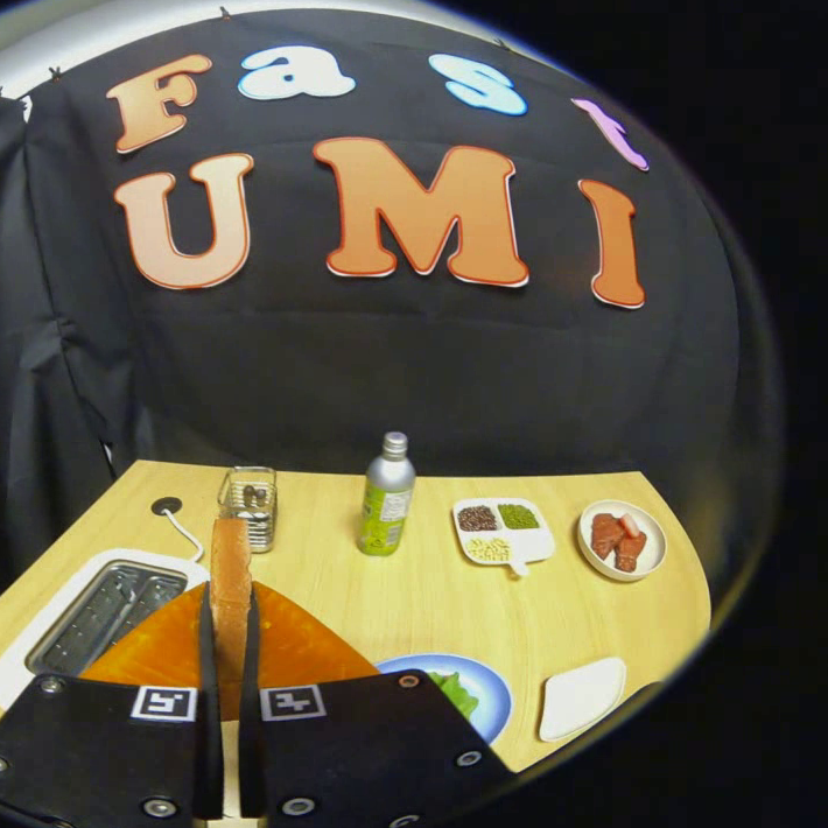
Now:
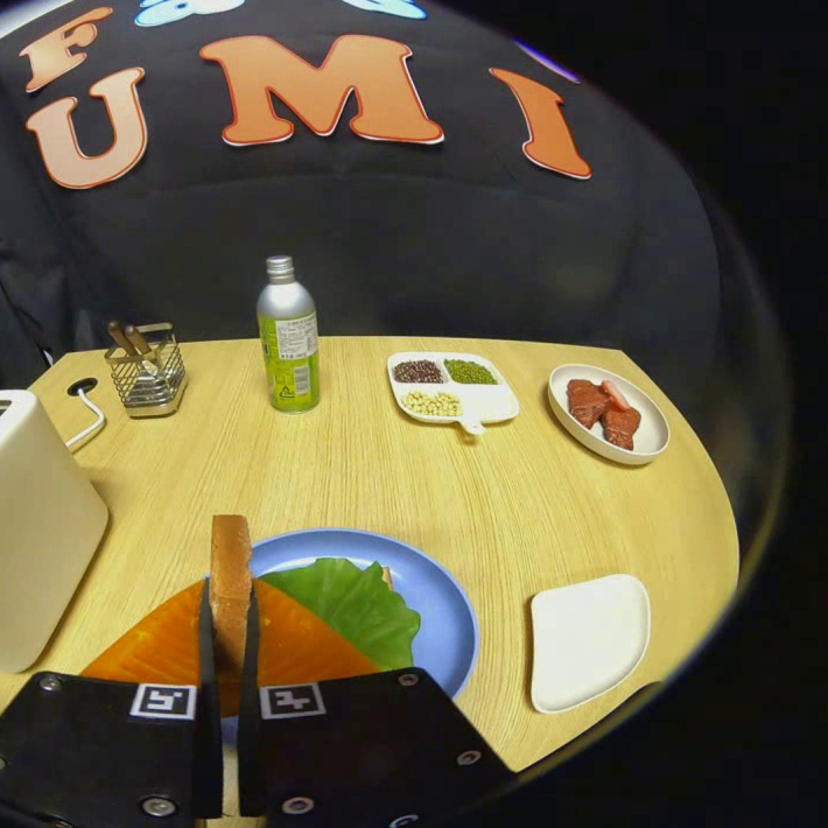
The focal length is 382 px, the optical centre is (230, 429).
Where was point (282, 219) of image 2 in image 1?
[366, 356]
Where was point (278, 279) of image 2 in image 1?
[392, 456]
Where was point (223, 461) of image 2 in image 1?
[325, 601]
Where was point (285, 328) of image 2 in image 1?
[391, 498]
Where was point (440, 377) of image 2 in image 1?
[495, 523]
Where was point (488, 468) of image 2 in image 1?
[526, 596]
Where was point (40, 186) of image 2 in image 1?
[118, 269]
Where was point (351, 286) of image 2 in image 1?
[419, 425]
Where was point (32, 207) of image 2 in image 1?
[105, 290]
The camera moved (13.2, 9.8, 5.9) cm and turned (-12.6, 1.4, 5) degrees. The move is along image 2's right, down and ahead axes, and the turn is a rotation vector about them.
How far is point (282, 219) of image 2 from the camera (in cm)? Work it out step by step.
Same point in image 1: (366, 356)
Lens distortion: too large to triangulate
Depth ≈ 57.1 cm
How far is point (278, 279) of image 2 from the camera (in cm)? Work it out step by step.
Same point in image 1: (392, 456)
Lens distortion: too large to triangulate
Depth ≈ 36.7 cm
